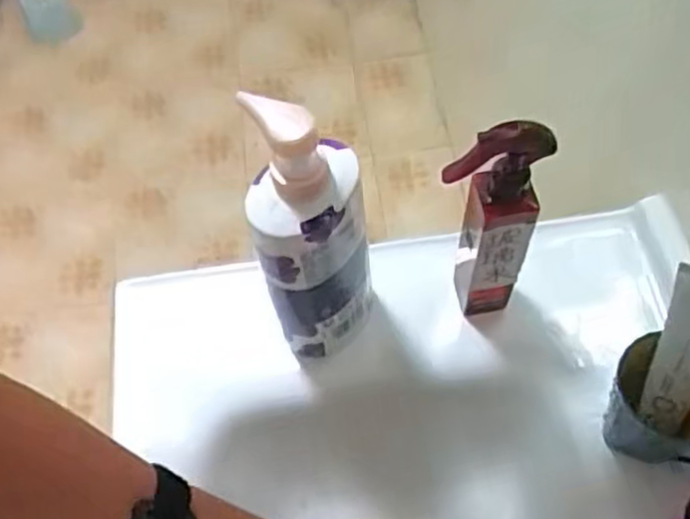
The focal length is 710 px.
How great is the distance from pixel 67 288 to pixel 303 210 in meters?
1.294

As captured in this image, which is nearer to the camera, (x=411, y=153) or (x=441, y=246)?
(x=441, y=246)

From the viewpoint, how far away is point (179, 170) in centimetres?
170.0

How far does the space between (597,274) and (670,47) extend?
1.318 metres

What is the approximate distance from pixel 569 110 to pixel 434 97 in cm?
35.9

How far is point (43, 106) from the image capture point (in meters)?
1.688

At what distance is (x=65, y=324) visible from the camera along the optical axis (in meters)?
1.548

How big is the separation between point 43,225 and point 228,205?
0.424 metres

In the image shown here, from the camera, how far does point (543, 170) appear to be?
2.038 metres

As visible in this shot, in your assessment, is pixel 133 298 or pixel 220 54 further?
pixel 220 54

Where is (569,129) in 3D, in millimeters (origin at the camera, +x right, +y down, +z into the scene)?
(601, -348, 1906)

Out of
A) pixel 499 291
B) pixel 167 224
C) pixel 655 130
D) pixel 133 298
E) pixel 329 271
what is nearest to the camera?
pixel 329 271

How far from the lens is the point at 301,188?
1.407 ft

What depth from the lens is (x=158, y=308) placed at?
65.9 cm

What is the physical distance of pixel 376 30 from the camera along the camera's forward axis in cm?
181.3

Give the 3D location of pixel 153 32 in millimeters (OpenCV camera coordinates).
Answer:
(-478, -565, 1774)

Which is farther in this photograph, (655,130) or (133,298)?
(655,130)

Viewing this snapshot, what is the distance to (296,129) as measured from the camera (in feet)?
1.302

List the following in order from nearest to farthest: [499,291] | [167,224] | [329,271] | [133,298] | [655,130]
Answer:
[329,271] → [499,291] → [133,298] → [167,224] → [655,130]

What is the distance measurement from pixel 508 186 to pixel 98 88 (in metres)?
1.487

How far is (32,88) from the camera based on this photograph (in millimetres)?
1687

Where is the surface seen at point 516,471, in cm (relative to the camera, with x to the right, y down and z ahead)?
(14.7, 18.2, 61.2)

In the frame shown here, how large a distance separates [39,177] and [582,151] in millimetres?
1386
